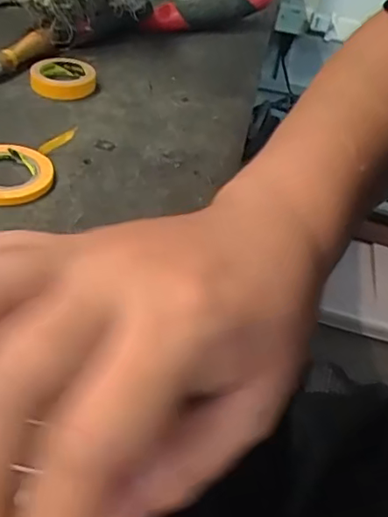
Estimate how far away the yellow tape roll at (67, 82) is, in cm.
45.8
